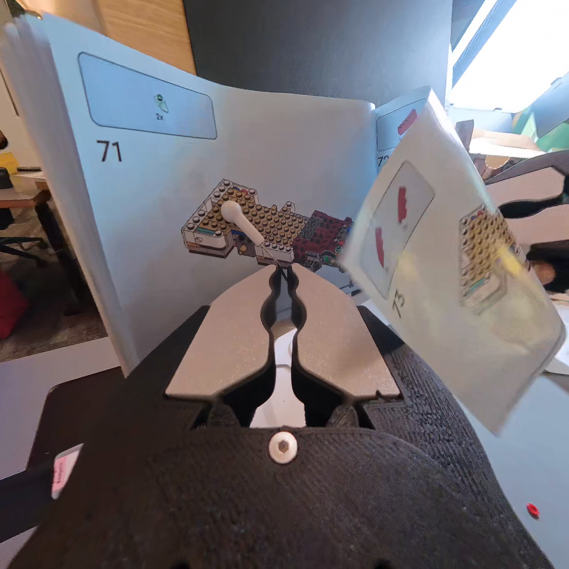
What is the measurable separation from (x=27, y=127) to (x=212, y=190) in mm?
57

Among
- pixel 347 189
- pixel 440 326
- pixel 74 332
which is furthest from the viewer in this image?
pixel 74 332

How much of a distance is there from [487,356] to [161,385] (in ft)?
0.389

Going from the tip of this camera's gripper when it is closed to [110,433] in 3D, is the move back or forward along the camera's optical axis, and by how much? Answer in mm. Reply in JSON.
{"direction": "back", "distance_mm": 89}

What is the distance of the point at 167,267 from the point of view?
0.342 ft

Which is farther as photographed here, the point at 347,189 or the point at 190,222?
the point at 347,189

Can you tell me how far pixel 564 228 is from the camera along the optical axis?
0.142 metres

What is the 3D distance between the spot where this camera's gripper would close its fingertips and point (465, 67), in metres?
0.510

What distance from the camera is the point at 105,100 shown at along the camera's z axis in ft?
0.243

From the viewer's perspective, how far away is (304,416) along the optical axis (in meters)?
0.264

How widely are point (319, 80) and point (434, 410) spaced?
176 mm

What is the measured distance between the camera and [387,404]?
6.2cm

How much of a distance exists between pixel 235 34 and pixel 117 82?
6.7 centimetres

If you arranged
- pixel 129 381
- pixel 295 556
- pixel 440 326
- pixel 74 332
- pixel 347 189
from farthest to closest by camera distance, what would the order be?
pixel 74 332
pixel 347 189
pixel 440 326
pixel 129 381
pixel 295 556

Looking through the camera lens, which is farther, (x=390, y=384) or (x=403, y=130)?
(x=403, y=130)

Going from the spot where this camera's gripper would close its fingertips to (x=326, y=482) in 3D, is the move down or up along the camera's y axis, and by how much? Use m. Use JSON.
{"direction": "down", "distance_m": 0.046}

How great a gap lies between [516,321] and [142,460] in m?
0.137

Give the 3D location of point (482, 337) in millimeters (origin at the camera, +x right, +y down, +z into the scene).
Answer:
(79, 21, 95)

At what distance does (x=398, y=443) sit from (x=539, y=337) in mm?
98

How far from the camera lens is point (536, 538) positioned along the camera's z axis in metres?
0.199

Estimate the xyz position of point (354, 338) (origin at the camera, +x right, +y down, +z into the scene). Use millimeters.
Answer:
(24, 18, 82)

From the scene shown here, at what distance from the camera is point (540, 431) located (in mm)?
276

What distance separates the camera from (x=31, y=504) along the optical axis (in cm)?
18.9

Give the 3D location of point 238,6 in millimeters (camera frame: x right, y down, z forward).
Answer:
(-20, -124, 106)

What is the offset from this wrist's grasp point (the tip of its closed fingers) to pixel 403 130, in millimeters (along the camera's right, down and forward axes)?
(81, -96, 18)

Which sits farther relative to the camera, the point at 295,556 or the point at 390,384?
the point at 390,384

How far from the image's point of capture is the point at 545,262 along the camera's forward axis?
154 millimetres
